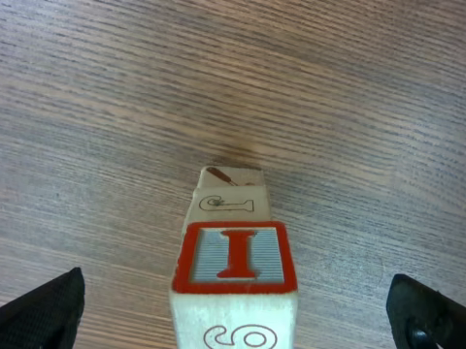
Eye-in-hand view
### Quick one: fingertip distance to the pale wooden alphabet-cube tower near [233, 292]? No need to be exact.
My estimate: 1 inch.

